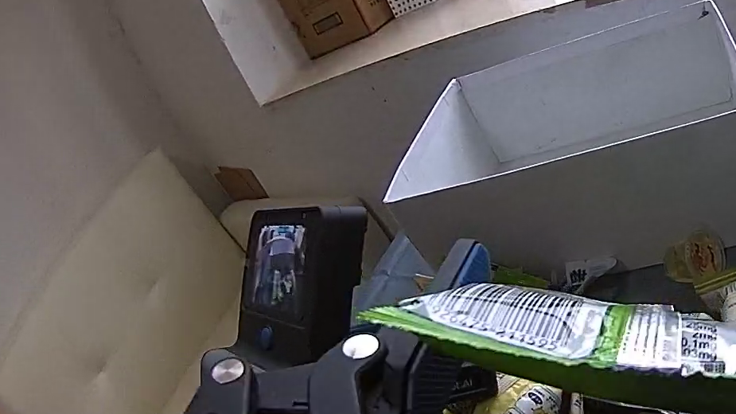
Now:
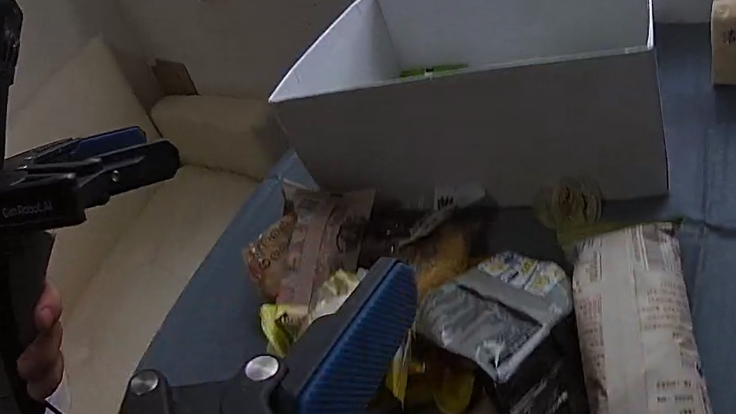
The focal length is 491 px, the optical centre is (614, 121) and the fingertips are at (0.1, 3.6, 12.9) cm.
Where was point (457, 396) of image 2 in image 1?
out of view
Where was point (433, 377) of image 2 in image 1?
out of view
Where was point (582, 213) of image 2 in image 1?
[711, 264]
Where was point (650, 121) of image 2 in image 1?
out of view
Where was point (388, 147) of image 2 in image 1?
[515, 232]
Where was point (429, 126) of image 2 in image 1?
[556, 208]
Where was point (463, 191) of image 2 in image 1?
[594, 262]
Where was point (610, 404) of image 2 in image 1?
out of view
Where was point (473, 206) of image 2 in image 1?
[606, 274]
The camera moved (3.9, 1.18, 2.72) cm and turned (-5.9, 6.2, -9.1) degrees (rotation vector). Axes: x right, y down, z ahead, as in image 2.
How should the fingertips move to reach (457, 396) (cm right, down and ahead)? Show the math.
In image 1: out of view, so can't triangulate
Depth ≈ 21.8 cm
Right of the camera ≈ -8.2 cm
Down from the camera ≈ 14.4 cm
From the fingertips = (right, down, depth) − fingertips = (-8.2, 14.4, 21.8) − (0.1, 3.6, 12.9) = (-8.3, 10.8, 8.9) cm
Would closing now pinch that exact spot? no
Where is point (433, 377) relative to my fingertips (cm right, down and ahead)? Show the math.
In image 1: out of view, so can't triangulate
Depth ≈ 22.2 cm
Right of the camera ≈ -9.6 cm
Down from the camera ≈ 13.6 cm
From the fingertips = (right, down, depth) − fingertips = (-9.6, 13.6, 22.2) − (0.1, 3.6, 12.9) = (-9.7, 10.0, 9.3) cm
Would closing now pinch that exact spot? no
